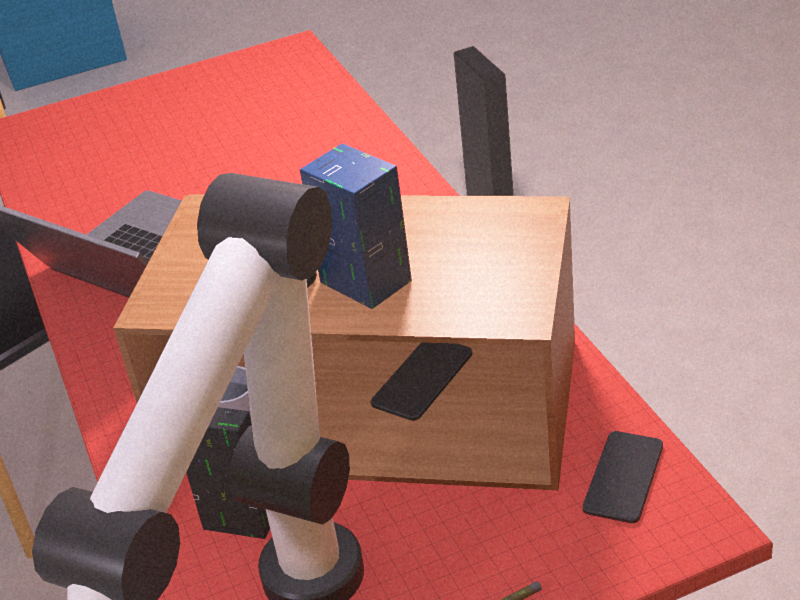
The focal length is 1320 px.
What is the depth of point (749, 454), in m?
2.552
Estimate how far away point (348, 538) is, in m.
1.531
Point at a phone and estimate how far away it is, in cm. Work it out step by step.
Pixel: (623, 477)
Edges: (596, 467), (650, 485)
Size in pixels = √((650 − 596)² + (485 − 467)²) = 57 px
Real size ≈ 6.9 cm
Distance from the camera = focal length × real size ÷ size in pixels = 1320 × 6.9 ÷ 57 = 159.8 cm
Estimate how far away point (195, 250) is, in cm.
167.5
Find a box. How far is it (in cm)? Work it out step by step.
Pixel: (362, 225)
Edges: (343, 144), (373, 307)
Size in pixels = √((373 − 343)² + (307 − 144)²) = 166 px
Real size ≈ 19.2 cm
Distance from the camera = focal length × real size ÷ size in pixels = 1320 × 19.2 ÷ 166 = 152.7 cm
